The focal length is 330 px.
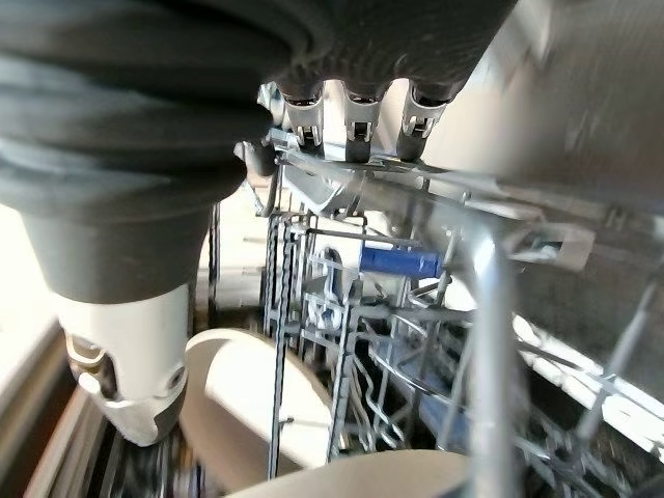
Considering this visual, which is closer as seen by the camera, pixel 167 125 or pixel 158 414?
pixel 167 125

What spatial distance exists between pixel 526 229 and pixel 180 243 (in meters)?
0.121

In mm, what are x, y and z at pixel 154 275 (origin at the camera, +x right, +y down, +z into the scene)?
(-35, 2, 71)

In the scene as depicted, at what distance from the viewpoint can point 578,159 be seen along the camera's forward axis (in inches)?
6.39

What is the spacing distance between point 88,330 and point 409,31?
94 mm

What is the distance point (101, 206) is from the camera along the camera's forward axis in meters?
0.055

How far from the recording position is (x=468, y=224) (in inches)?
4.54

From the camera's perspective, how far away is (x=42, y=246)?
0.229 ft

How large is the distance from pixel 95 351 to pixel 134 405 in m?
0.019

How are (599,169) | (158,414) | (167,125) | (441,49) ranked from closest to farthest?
(167,125) → (441,49) → (158,414) → (599,169)

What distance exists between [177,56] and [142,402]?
0.294 feet

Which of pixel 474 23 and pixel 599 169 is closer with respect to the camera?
pixel 474 23

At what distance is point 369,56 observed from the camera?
0.075 meters

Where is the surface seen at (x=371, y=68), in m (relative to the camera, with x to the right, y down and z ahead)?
(0.013, -0.047, 0.079)

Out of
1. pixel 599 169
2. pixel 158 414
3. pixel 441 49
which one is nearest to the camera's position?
pixel 441 49

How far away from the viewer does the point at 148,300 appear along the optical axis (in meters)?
0.076

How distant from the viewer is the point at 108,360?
0.085m

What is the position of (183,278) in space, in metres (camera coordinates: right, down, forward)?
(-0.033, 0.003, 0.081)

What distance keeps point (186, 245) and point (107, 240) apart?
1.5 centimetres

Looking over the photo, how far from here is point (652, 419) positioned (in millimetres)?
132

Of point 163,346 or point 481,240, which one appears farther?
point 163,346

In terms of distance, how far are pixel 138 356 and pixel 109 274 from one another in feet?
0.087

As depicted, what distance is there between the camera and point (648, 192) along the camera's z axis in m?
0.137
